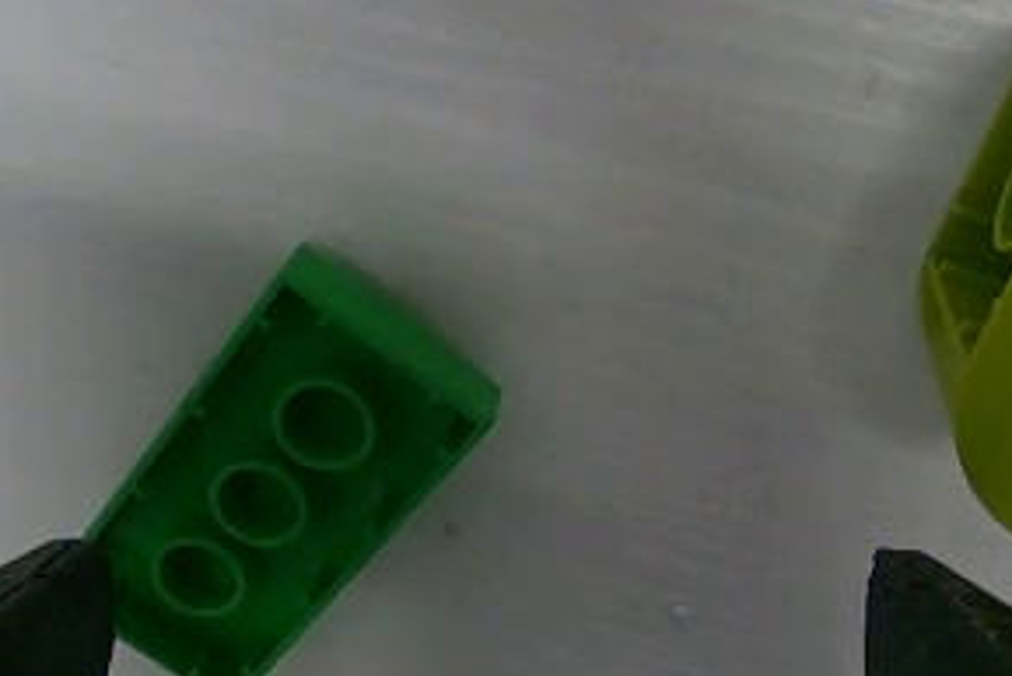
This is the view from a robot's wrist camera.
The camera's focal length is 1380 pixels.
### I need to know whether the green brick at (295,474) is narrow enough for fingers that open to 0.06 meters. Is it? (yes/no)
yes

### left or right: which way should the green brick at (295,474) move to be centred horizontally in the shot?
right

